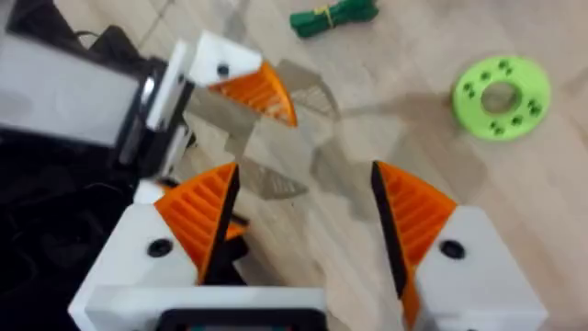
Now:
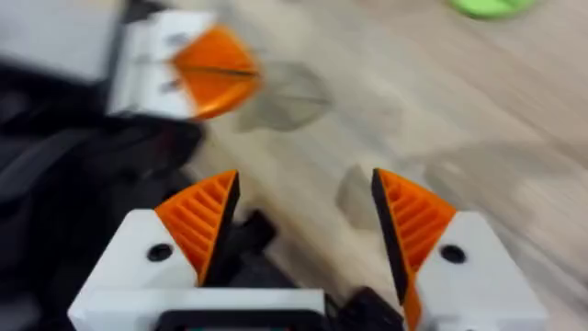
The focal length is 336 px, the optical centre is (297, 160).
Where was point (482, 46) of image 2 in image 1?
[471, 159]
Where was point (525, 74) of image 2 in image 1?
[497, 195]
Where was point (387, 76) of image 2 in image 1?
[382, 154]
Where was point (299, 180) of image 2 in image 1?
[275, 218]
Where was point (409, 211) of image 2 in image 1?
on the gripper
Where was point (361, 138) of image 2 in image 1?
[343, 200]
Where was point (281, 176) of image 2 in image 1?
[260, 209]
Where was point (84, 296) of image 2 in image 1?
on the gripper
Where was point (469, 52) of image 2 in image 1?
[458, 160]
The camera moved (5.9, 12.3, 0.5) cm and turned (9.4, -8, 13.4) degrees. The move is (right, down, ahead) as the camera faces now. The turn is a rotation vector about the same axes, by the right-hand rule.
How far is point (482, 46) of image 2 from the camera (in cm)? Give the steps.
Same point in image 1: (471, 159)
Lens distortion: small
With the camera's turn undone = (471, 159) rotated by (-9.4, 8, -13.4) degrees = (537, 166)
Parallax in y = 166 - 46 = 120 px
Pixels from centre = 166 - 160 = 6 px
Depth = (focal length * move down - pixels from centre * move ahead) / parallax = (336 * 12.3 - 6 * 0.5) / 120 = (4132.8 - 3) / 120 = 4129.8 / 120 = 34.4 cm
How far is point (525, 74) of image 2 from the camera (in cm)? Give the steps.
Same point in image 1: (497, 195)
Lens distortion: small
With the camera's turn undone = (497, 195) rotated by (-9.4, 8, -13.4) degrees = (582, 198)
Parallax in y = 198 - 74 = 124 px
Pixels from centre = 198 - 160 = 38 px
Depth = (focal length * move down - pixels from centre * move ahead) / parallax = (336 * 12.3 - 38 * 0.5) / 124 = (4132.8 - 19) / 124 = 4113.8 / 124 = 33.2 cm
